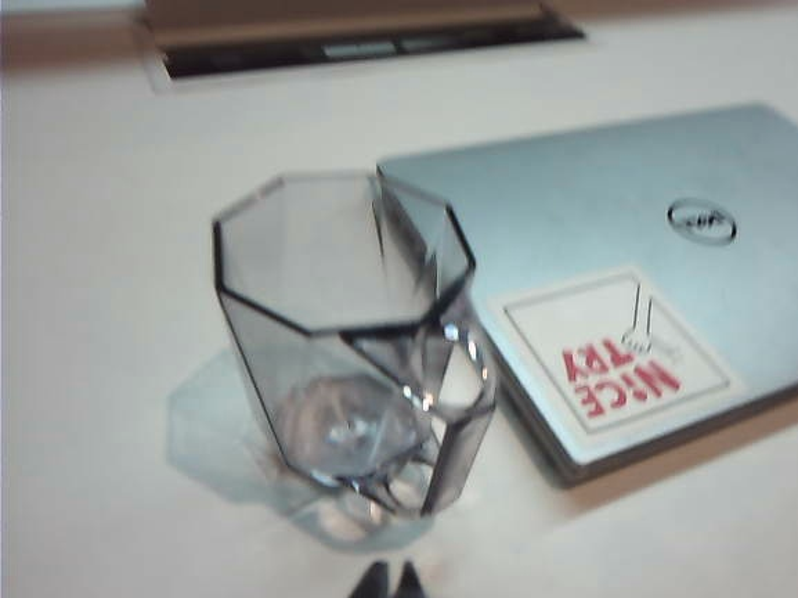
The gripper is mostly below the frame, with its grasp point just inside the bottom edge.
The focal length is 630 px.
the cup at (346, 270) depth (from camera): 23.4 centimeters
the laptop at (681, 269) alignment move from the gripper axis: 12.8 centimeters right, then 5.3 centimeters down
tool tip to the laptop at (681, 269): 28.2 centimeters
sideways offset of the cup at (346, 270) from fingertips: 3.2 centimeters left
